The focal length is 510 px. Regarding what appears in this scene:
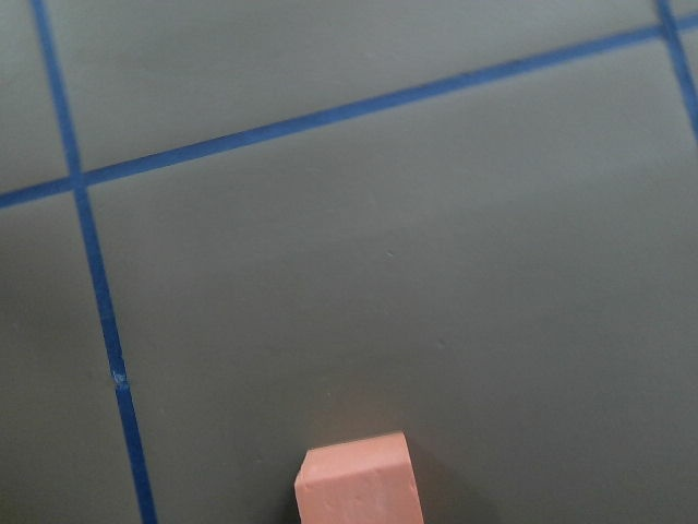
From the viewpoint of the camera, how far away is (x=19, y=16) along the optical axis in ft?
1.133

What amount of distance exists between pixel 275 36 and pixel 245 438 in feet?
0.861

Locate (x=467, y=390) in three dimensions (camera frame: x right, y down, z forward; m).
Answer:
(0.074, 0.078, 0.318)

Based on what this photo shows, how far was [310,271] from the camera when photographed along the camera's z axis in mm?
327

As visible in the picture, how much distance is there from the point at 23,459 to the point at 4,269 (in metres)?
0.125

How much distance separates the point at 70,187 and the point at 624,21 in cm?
37.9

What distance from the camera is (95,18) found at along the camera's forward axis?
13.50 inches

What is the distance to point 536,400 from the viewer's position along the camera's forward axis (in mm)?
315

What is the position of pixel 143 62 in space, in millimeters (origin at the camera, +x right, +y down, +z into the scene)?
(-138, -136, 340)

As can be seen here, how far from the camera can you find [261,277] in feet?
1.077

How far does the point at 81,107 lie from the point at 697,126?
40.2 centimetres

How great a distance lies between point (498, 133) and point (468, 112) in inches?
0.93

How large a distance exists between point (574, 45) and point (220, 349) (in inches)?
11.85

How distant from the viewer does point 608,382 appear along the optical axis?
0.313m

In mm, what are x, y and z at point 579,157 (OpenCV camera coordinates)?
(147, -68, 323)

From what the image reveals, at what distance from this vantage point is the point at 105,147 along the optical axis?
33.8 centimetres

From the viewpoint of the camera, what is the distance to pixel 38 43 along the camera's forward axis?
1.127ft

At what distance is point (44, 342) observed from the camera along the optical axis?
1.088 ft
